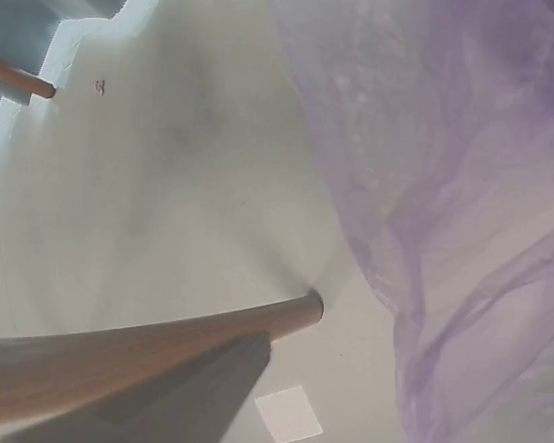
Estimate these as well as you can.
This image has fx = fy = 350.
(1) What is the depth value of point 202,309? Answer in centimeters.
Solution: 44.6 centimeters
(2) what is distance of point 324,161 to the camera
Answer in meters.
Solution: 0.382 meters
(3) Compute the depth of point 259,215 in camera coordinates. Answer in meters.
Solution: 0.411 meters
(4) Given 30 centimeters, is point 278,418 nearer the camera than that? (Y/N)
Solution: N
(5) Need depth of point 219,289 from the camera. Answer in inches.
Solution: 17.1 inches
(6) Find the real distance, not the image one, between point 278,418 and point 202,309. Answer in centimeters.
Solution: 16.4 centimeters
